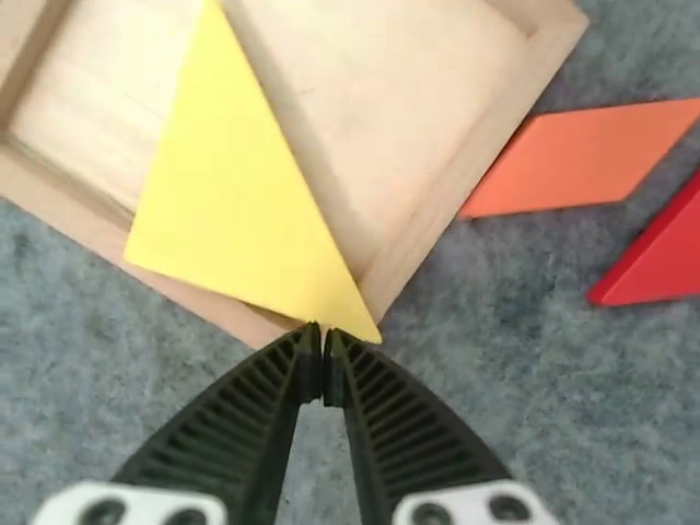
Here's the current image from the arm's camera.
Seen from the camera, of the point at [302, 429] and the square wooden tray at [470, 153] the further one is the point at [302, 429].
The vector from the yellow triangle at [235, 209] to the square wooden tray at [470, 153] has a length of 63 millimetres.
Measured from the camera, the closer of the yellow triangle at [235, 209] and the point at [578, 295] is the yellow triangle at [235, 209].
From the viewpoint of this photo, the point at [516, 71] is 127 millimetres away.
The camera's distance to the point at [356, 206] comes out to 138 millimetres.
The point at [301, 117] is at a depth of 132 millimetres.
Along the camera's viewing axis, the point at [392, 219] is 140 millimetres out.
From the viewpoint of this photo, the point at [403, 70] is 131 millimetres away.
